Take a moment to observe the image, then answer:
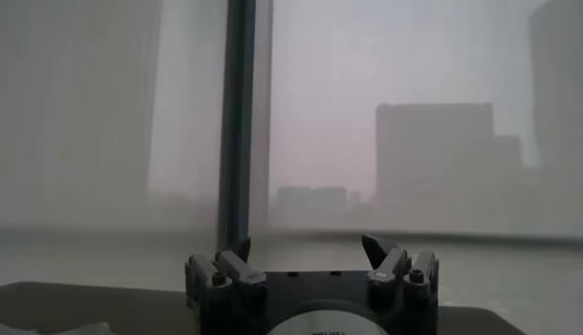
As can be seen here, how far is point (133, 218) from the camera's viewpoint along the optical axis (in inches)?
39.52

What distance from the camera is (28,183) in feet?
3.34

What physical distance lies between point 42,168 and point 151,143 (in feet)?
1.27

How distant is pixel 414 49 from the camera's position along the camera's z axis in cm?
101.1

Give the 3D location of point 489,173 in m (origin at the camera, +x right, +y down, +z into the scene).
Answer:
(0.609, 0.001, 0.926)

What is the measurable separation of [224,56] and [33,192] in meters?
0.81

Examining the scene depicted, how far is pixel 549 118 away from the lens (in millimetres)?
935

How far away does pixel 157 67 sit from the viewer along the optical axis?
1.05 m

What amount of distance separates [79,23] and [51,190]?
59.2 cm

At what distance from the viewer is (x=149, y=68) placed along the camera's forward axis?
104.4 centimetres

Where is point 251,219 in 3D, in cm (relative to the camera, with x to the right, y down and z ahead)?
(-13.7, 15.2, 98.1)

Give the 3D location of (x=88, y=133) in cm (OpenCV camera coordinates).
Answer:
(-71.1, -13.8, 103.1)

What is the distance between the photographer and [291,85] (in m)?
1.03

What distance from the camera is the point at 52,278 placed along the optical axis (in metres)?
0.97

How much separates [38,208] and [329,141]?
1013mm

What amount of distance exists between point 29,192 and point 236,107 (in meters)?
0.76

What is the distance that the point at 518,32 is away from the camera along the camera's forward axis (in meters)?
0.98

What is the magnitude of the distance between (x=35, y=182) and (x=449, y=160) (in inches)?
54.45
